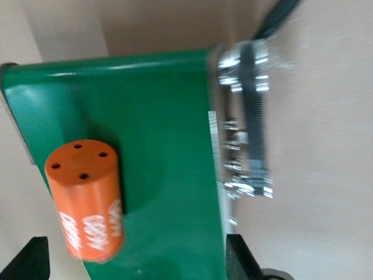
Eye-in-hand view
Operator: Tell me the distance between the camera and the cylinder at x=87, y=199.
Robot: 0.182 metres.
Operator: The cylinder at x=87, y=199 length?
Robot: 0.085 metres.
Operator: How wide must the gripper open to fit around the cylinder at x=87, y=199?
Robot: 0.043 metres.
